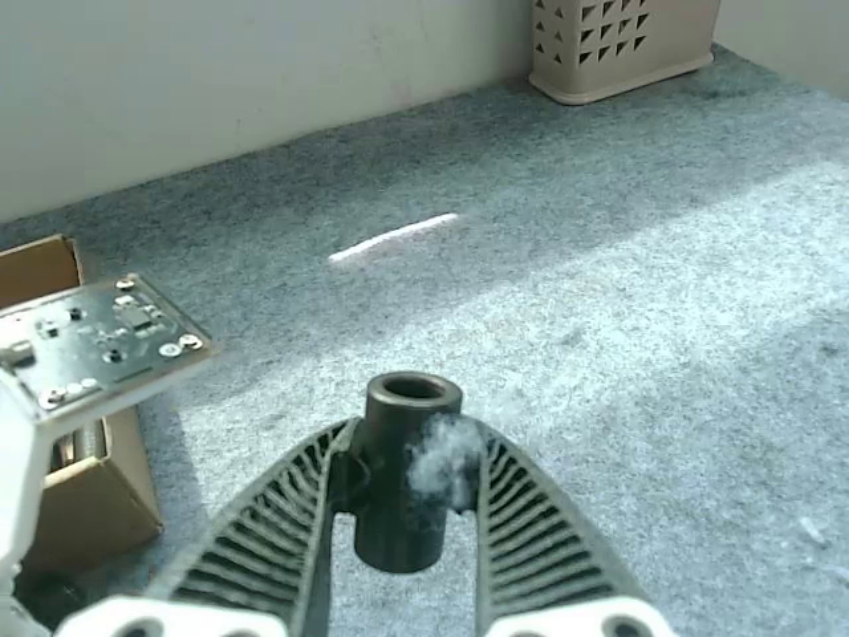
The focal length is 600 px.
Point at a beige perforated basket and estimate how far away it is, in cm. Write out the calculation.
Location: (624, 40)
Edges: (532, 52), (710, 52)
Size in the image = 710 - 532 = 178 px
Real size ≈ 14.1 cm
Depth = focal length · real size / size in the image = 600 · 14.1 / 178 = 47.5 cm
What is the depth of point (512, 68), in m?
0.496
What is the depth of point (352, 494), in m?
0.112
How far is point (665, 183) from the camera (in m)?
0.374
